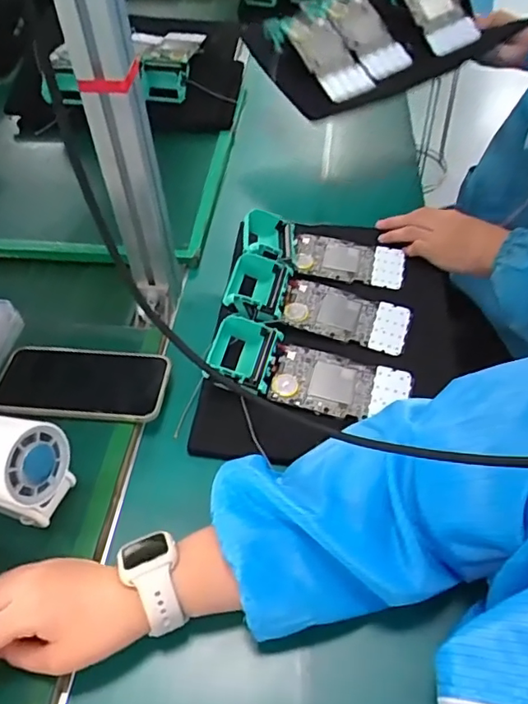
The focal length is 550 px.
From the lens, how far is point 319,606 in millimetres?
386

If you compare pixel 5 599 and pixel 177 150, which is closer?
pixel 5 599

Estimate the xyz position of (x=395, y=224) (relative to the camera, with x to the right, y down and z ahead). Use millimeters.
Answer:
(161, -157, 680)

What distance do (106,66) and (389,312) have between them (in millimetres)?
356

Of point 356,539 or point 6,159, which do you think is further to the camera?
point 6,159

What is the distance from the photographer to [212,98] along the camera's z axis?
879mm

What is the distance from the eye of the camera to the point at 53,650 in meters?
0.356

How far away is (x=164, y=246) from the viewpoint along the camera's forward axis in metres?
0.574

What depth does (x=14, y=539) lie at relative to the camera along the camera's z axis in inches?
17.86

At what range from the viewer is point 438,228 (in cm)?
64.2

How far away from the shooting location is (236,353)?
579 mm

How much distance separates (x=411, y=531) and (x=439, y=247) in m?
0.357

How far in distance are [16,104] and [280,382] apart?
0.685 m

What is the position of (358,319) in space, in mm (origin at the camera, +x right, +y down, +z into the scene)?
(100, -34, 588)

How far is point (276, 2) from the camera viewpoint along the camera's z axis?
3.777 ft

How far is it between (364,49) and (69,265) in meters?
0.499

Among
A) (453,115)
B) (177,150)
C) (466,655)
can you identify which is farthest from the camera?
(453,115)

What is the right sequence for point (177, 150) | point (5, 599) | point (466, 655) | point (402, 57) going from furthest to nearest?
1. point (177, 150)
2. point (402, 57)
3. point (5, 599)
4. point (466, 655)

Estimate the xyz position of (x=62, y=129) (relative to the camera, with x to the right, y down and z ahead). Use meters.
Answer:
(-0.313, -0.347, 0.863)

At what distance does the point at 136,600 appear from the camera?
1.244 ft

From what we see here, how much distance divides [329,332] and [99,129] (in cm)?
29.1

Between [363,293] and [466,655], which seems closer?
[466,655]

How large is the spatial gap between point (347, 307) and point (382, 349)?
0.197 ft
